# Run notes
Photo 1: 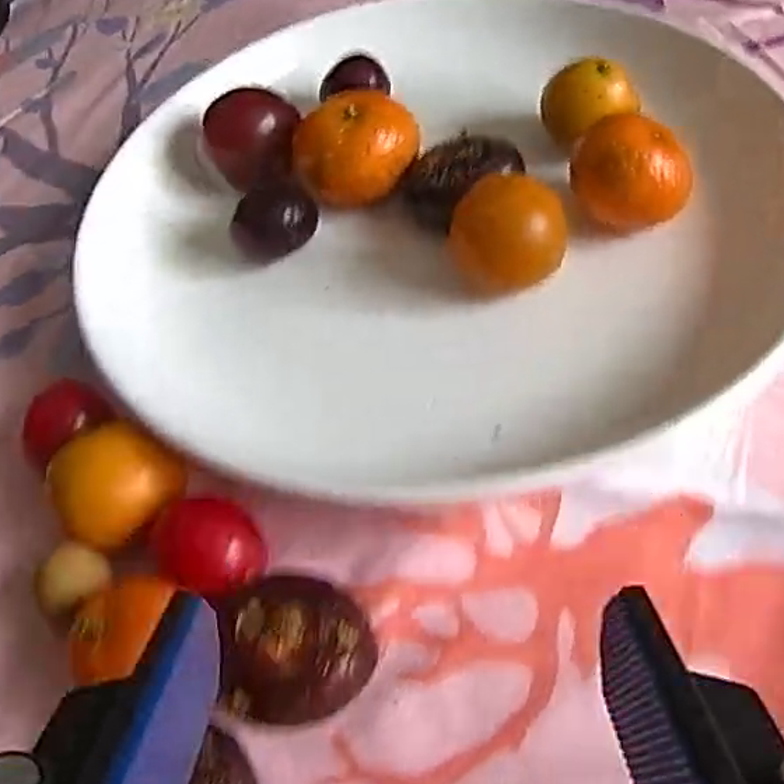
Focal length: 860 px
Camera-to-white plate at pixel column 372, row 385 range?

25.9 cm.

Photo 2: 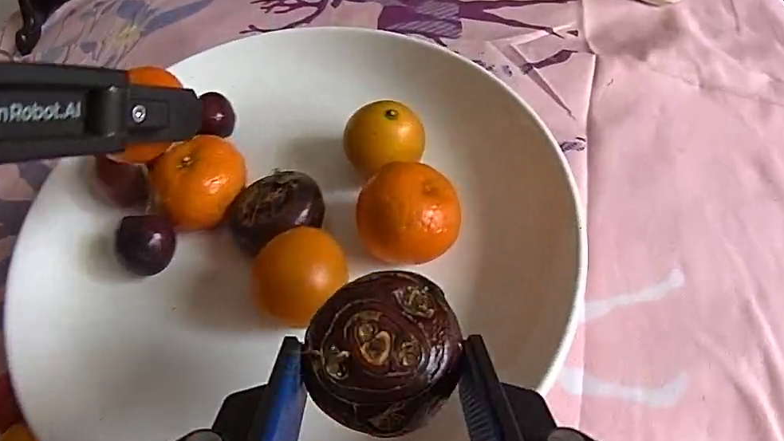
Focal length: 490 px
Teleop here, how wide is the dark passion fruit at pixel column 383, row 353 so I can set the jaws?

4.1 cm.

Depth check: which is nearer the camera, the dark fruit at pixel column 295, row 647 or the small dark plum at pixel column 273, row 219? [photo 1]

The dark fruit.

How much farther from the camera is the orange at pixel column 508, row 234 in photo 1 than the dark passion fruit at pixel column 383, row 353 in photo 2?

14.4 cm.

